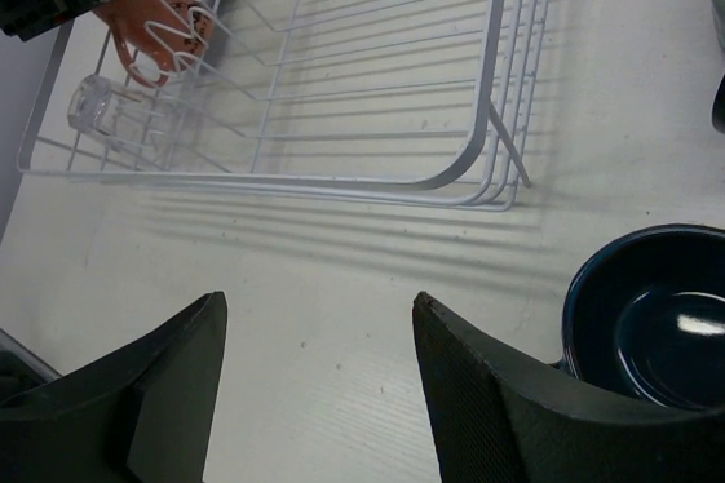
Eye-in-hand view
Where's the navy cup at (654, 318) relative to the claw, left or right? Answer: For the navy cup at (654, 318), it's right.
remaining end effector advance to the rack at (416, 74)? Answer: Estimated 20.2 centimetres.
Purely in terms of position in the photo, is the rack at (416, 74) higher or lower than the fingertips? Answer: In the photo, the rack at (416, 74) appears higher than the fingertips.
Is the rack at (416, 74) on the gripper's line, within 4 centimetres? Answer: nope
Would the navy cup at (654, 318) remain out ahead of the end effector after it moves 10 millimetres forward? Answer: yep
